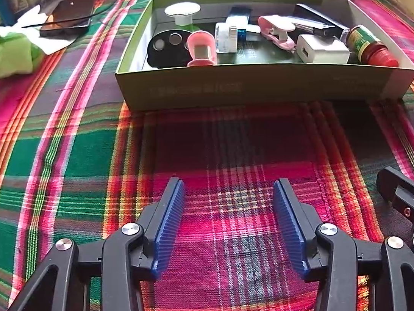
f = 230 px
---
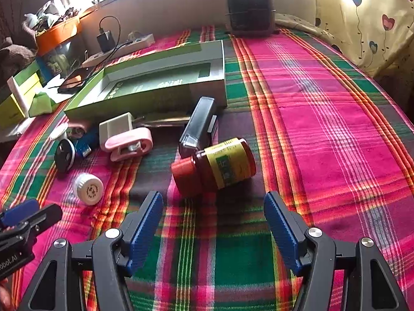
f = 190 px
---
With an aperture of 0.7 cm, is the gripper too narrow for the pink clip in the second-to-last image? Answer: Yes
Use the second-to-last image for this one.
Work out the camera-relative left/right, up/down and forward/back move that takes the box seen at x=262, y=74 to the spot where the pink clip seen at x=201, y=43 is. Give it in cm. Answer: Left by 3.9 cm, then up by 2.0 cm, then back by 0.2 cm
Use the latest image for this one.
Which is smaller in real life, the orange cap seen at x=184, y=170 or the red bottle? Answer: The orange cap
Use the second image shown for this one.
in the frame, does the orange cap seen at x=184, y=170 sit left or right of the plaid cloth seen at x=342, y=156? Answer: Left
